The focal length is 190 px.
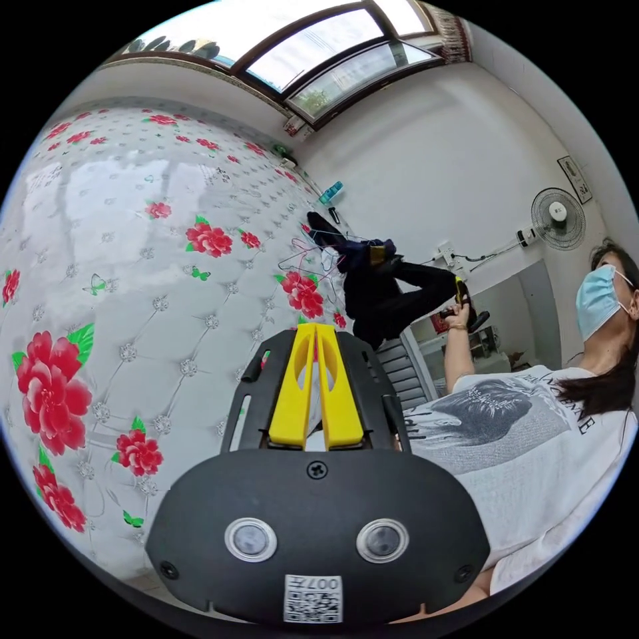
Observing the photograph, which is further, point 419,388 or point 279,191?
point 419,388

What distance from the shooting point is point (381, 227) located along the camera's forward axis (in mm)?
1316

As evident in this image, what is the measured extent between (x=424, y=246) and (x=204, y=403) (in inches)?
59.80

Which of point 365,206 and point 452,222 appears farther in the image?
point 365,206

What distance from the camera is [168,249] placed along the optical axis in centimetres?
32.3

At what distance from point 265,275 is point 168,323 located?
320mm

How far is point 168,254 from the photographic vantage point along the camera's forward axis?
0.32 metres

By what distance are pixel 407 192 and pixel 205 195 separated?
135.3 cm

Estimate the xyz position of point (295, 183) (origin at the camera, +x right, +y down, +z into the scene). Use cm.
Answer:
(-19.6, -108.1, 117.7)

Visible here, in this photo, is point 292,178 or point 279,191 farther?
point 292,178

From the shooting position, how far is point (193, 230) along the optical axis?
15.49 inches

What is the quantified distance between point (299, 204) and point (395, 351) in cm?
128.8

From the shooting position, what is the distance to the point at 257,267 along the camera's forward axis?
0.53 meters

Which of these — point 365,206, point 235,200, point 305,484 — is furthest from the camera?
point 365,206

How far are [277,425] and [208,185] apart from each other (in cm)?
80.5

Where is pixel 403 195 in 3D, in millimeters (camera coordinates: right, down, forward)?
(624, -991, 1143)

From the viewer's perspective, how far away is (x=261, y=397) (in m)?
0.07

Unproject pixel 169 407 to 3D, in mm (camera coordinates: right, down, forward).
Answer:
(-244, 130, 225)

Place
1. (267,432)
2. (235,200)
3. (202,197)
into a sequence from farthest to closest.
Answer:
1. (235,200)
2. (202,197)
3. (267,432)

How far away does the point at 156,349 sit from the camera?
244 millimetres

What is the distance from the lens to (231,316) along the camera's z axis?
396 mm

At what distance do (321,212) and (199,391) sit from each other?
142.4 cm

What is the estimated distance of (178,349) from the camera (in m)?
0.28
